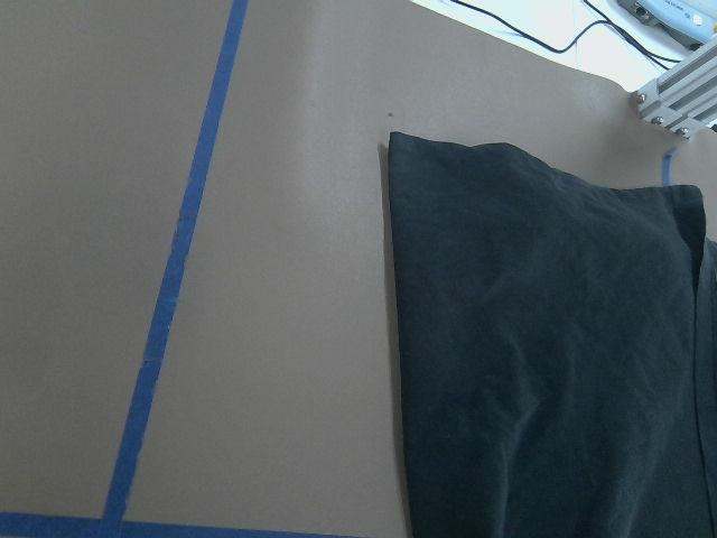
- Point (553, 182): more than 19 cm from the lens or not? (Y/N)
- Y
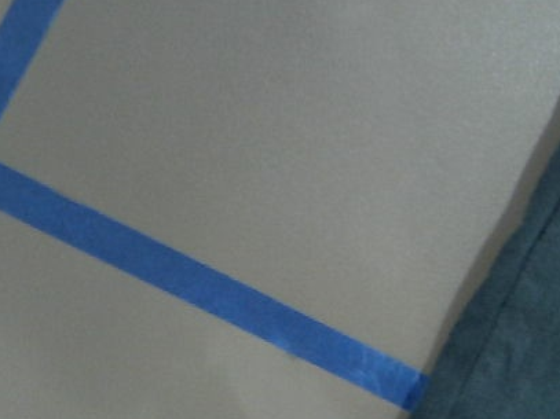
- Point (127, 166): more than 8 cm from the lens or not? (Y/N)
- Y
